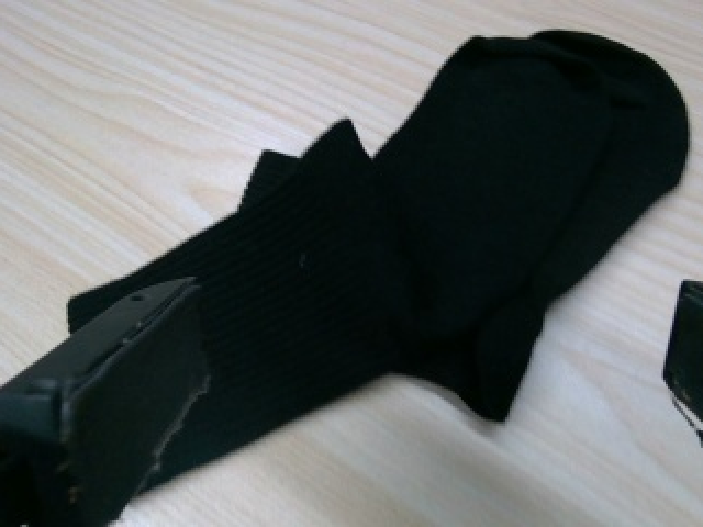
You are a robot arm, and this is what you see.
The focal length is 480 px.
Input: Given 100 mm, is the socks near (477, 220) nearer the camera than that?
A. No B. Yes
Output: A
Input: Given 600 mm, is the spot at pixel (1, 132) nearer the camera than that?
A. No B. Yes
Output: B
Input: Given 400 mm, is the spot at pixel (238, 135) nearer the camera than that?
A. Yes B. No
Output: A
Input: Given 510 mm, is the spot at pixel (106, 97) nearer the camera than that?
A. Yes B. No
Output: A
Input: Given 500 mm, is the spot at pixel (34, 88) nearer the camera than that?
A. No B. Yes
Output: B
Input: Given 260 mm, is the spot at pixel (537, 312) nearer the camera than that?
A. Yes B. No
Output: A
